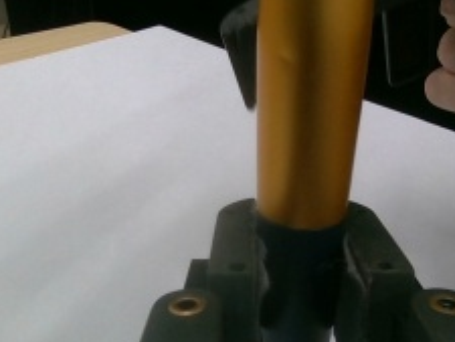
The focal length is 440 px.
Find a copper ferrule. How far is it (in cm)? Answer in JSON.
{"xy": [314, 31], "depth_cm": 6.5}
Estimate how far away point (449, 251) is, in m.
0.304
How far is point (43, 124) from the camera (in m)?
0.332
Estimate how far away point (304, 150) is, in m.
0.073
